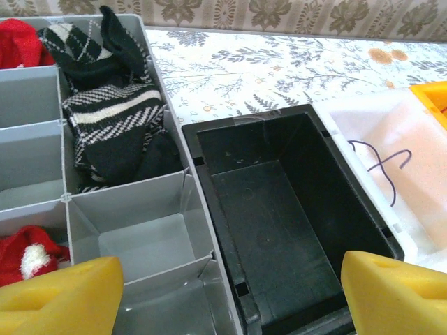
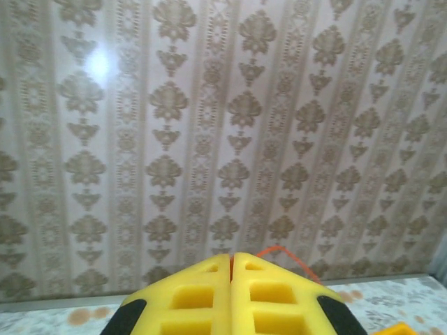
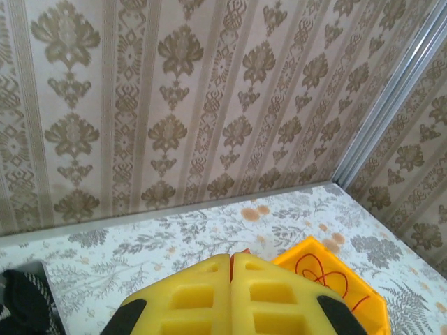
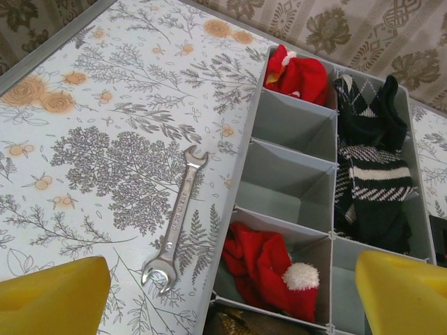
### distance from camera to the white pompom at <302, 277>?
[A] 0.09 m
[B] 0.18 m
B

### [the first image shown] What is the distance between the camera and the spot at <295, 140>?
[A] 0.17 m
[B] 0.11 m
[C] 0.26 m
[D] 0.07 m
C

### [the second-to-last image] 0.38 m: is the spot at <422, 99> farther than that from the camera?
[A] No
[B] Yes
B

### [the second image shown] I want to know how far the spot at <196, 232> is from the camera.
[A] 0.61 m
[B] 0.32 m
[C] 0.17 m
A

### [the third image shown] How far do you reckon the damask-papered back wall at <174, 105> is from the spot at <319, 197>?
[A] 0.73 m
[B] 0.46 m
B

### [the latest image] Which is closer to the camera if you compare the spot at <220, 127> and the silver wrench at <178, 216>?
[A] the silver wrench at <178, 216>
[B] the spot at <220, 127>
A

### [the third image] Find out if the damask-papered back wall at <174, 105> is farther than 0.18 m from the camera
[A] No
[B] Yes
B

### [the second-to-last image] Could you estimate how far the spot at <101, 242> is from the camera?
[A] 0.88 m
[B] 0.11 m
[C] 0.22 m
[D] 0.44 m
D

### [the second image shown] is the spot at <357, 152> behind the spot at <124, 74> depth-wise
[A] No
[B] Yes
B

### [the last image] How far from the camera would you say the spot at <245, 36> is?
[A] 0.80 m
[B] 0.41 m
B

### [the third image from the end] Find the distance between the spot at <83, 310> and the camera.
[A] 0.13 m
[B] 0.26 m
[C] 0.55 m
C

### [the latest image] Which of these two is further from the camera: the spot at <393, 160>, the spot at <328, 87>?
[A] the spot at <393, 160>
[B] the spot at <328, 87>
B

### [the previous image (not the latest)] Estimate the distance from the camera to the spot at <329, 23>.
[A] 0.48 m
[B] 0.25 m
A

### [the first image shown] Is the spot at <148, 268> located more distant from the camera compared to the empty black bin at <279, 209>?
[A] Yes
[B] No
B

